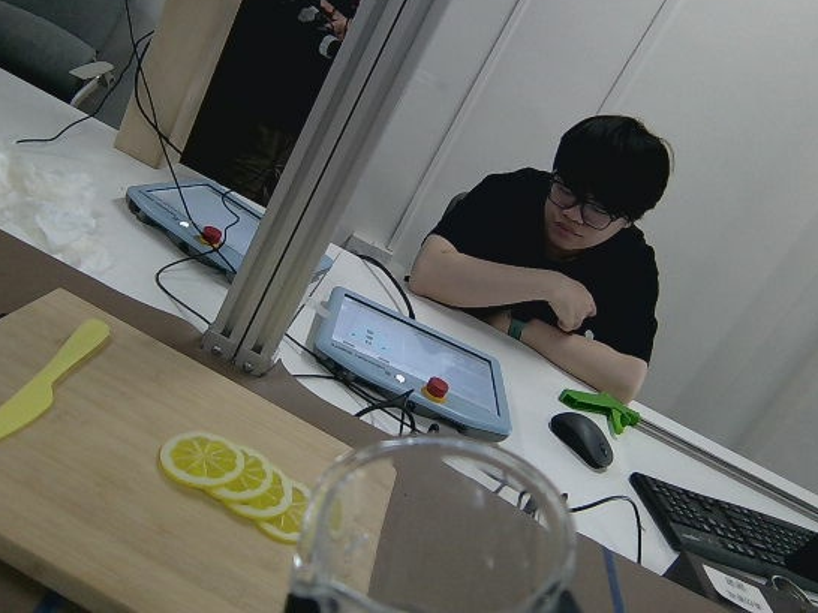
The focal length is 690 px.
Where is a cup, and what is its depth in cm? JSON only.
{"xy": [426, 523], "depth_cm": 18.4}
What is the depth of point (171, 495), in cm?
45.9
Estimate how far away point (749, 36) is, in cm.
222.9
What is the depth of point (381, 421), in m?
0.841
